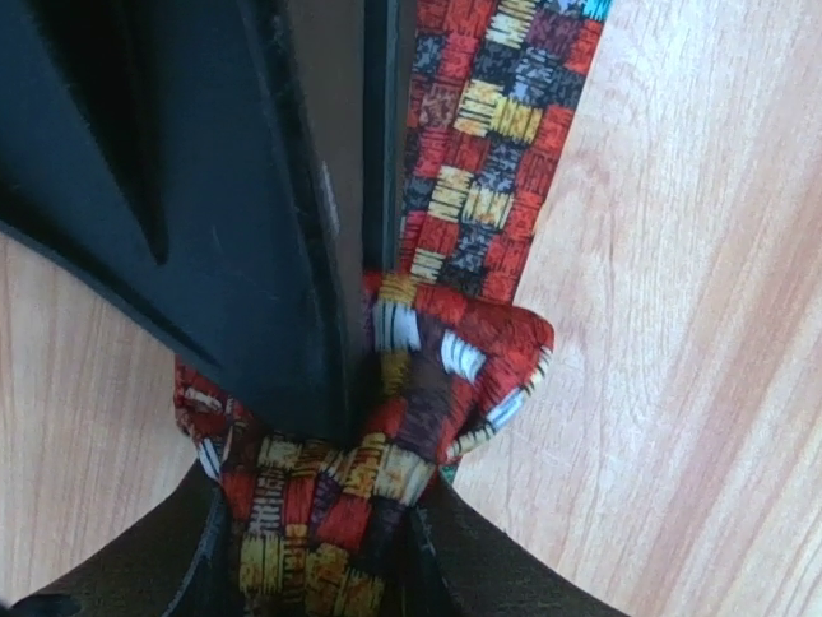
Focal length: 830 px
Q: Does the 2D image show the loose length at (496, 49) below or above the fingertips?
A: Above.
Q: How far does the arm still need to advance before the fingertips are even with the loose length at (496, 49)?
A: About 2.5 cm.
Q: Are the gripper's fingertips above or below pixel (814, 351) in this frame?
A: Below.
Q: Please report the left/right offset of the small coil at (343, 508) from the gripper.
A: Right by 0.3 cm.
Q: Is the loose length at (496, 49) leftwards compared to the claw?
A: No.
